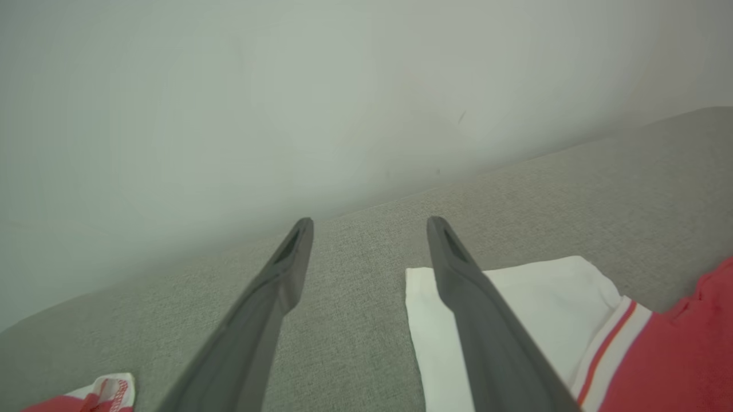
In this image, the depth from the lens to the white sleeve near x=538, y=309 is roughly 7.7 inches.
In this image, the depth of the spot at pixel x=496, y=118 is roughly 17.6 inches.
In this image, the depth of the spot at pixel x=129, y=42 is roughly 10.0 inches.
